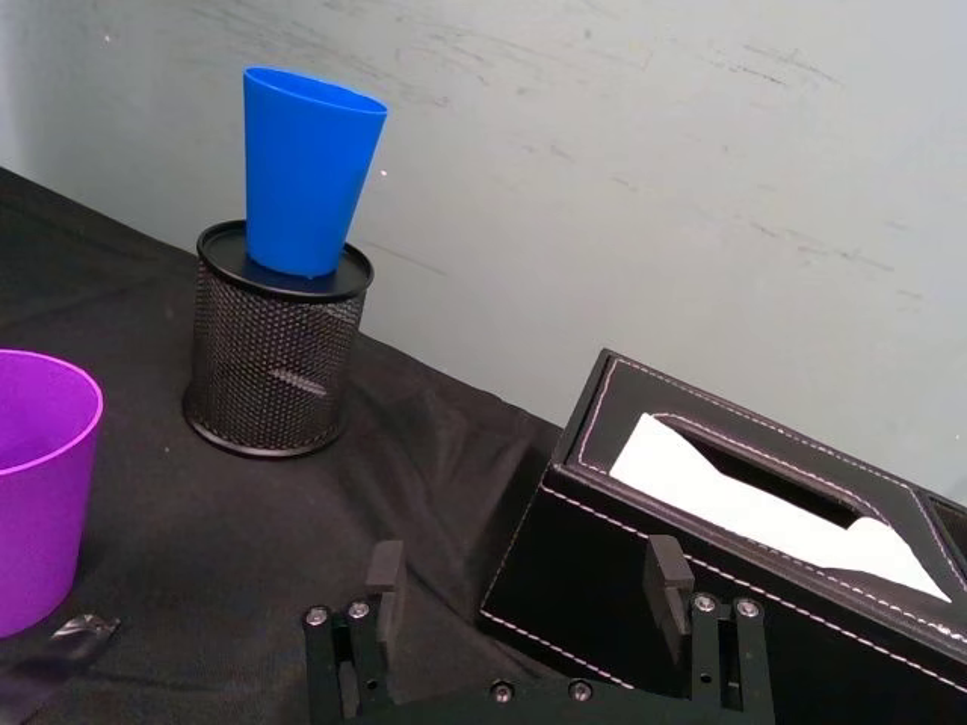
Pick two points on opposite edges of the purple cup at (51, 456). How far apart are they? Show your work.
Physical size ≈ 9.0 cm
Endpoints: (51, 358), (51, 612)
Size in pixels = 612 - 358 = 254 px
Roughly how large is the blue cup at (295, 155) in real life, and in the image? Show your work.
Physical size ≈ 9.4 cm
Endpoints: (261, 262), (320, 80)
Size in pixels = √((320 - 261)² + (262 - 80)²) = 191 px
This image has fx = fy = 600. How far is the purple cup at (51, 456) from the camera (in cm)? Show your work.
Distance = focal length × physical size / size in pixels = 600 × 9.0 / 254 = 21.3 cm
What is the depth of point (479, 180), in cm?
67.5
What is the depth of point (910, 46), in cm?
51.3
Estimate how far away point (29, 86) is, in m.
0.812
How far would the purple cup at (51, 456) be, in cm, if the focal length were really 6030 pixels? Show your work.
Distance = focal length × physical size / size in pixels = 6030 × 9.0 / 254 = 213.7 cm
